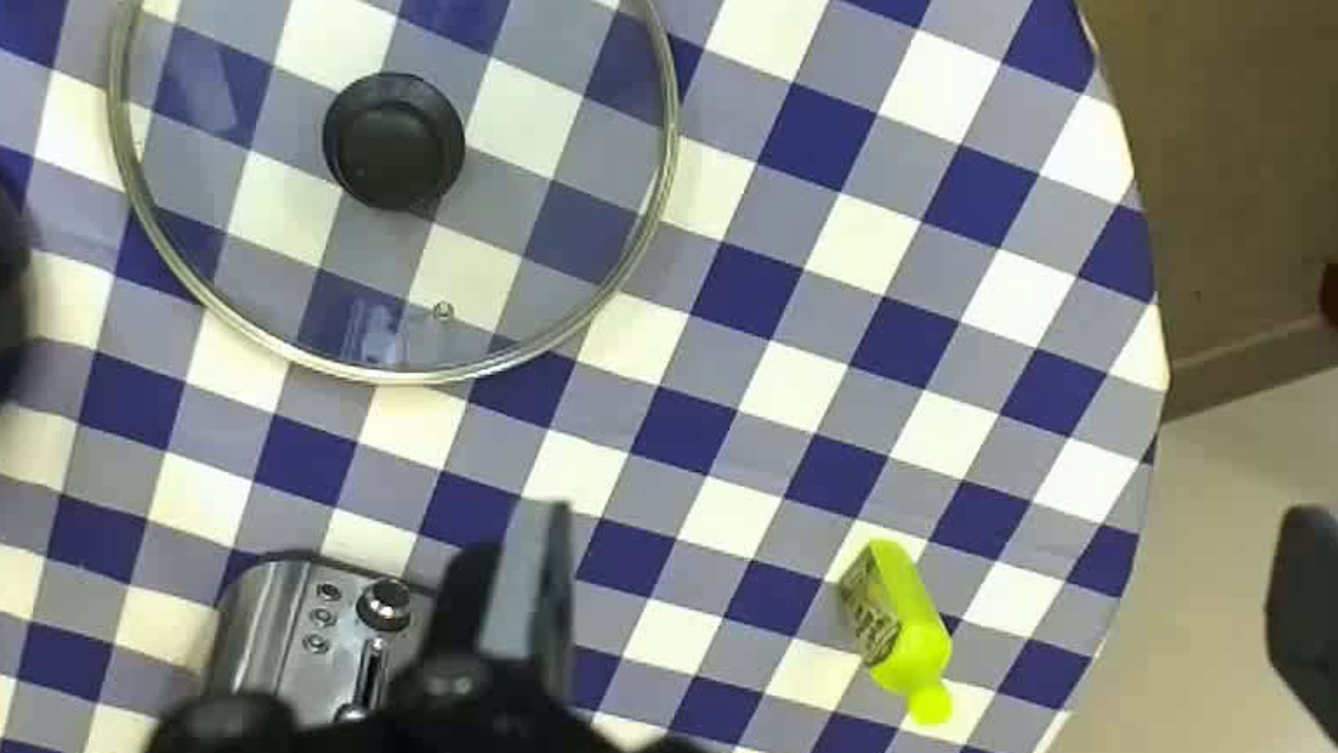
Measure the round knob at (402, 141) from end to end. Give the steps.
Physical span ≈ 5.8 cm
Endpoints: (323, 141), (464, 141)
Span in the image = 464 − 323 = 141 px
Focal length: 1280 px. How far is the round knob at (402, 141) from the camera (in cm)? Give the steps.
Depth = focal length × physical span ÷ span in the image = 1280 × 5.8 ÷ 141 = 52.7 cm
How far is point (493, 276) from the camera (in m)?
0.604
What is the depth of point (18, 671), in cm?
68.5
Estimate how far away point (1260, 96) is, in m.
1.359
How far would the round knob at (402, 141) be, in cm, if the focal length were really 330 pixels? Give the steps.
Depth = focal length × physical span ÷ span in the image = 330 × 5.8 ÷ 141 = 13.6 cm
